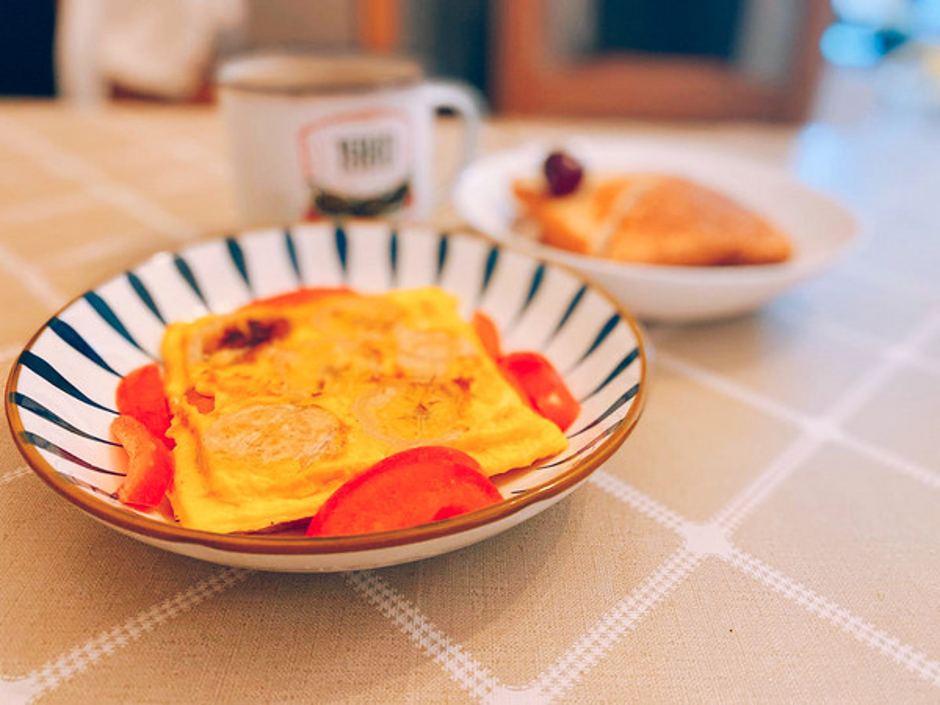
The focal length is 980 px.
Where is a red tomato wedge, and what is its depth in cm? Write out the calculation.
Position in the image: (406, 494)
Edges: (310, 520), (484, 475)
Apparent size = √((484 - 310)² + (520 - 475)²) = 180 px
True size ≈ 4.8 cm
Depth = focal length × true size / apparent size = 980 × 4.8 / 180 = 26.1 cm
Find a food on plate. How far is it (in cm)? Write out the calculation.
Position in the image: (329, 400)
Edges: (122, 422), (505, 378)
Apparent size = √((505 - 122)² + (422 - 378)²) = 386 px
True size ≈ 11.9 cm
Depth = focal length × true size / apparent size = 980 × 11.9 / 386 = 30.2 cm
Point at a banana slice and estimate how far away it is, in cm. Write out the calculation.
Position in the image: (414, 412)
Edges: (354, 414), (462, 411)
Apparent size = √((462 - 354)² + (414 - 411)²) = 108 px
True size ≈ 3.3 cm
Depth = focal length × true size / apparent size = 980 × 3.3 / 108 = 29.9 cm
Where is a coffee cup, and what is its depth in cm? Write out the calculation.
Position in the image: (336, 133)
Edges: (229, 133), (473, 137)
Apparent size = √((473 - 229)² + (137 - 133)²) = 244 px
True size ≈ 10.3 cm
Depth = focal length × true size / apparent size = 980 × 10.3 / 244 = 41.4 cm
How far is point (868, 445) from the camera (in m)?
0.34
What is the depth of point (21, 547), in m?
0.28
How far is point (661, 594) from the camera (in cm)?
28.2
